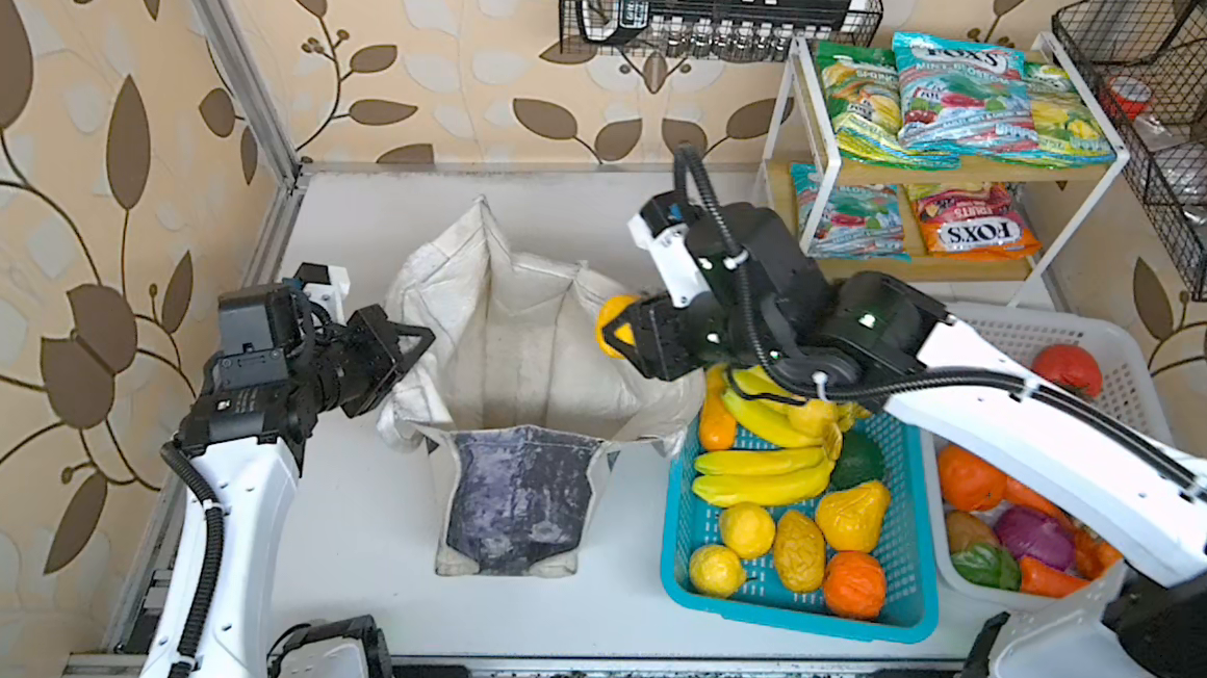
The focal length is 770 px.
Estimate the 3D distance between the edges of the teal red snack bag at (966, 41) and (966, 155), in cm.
14.6
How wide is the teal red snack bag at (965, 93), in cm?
13.3
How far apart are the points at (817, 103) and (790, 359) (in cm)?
37.3
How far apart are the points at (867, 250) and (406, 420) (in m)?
0.542
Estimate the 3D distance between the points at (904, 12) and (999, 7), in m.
0.128
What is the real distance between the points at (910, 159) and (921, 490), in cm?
34.2
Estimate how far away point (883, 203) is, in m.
0.936
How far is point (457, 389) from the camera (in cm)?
92.9
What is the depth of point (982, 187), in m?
0.950
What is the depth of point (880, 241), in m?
0.895
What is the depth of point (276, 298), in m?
0.626
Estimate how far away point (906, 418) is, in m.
0.489
